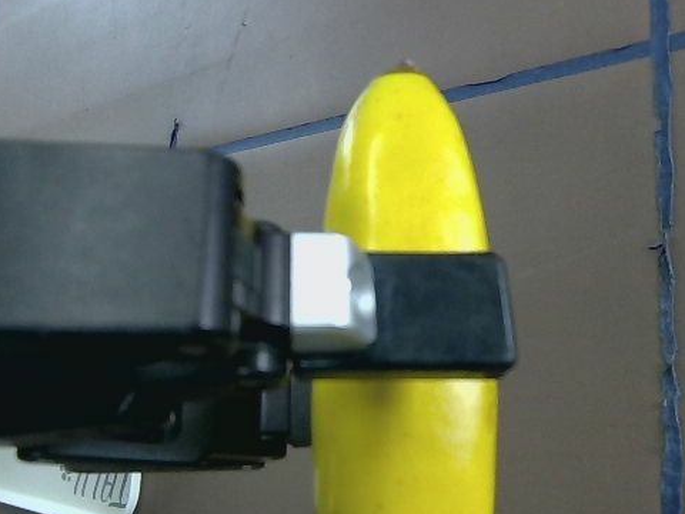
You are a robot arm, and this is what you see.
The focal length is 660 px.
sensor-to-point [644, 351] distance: 33.4 centimeters
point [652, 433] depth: 32.4 centimeters
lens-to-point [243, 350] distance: 9.8 centimeters
